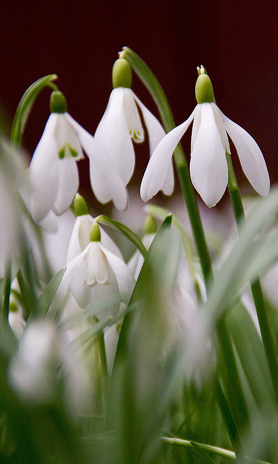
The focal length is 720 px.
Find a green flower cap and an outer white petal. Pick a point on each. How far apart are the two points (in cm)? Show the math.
Green flower cap: at (204, 87), depth ~ 15.8 cm
Outer white petal: at (44, 172), depth ~ 15.9 cm
Difference in the image plane ~ 4.0 cm
Depth difference = 15.9 - 15.8 = 0.1 cm
Distance = sqrt(difference in the image plane**2 + depth difference**2) = sqrt(4.0**2 + 0.1**2) = 4.0 cm
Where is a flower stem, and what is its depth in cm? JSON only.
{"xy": [191, 209], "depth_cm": 16.1}
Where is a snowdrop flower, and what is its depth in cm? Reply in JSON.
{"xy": [208, 151], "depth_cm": 15.0}
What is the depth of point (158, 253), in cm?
15.2
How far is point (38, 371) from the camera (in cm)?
11.6
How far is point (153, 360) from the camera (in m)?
0.128
